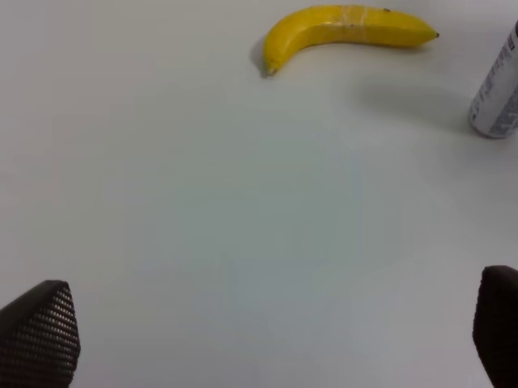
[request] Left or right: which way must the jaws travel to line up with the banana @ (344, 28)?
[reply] right
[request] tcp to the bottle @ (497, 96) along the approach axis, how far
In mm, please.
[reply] 317
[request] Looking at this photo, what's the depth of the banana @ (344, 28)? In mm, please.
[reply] 490
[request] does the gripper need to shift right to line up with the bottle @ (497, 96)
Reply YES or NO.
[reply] YES
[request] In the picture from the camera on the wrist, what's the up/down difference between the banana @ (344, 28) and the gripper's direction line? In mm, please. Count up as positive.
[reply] 28
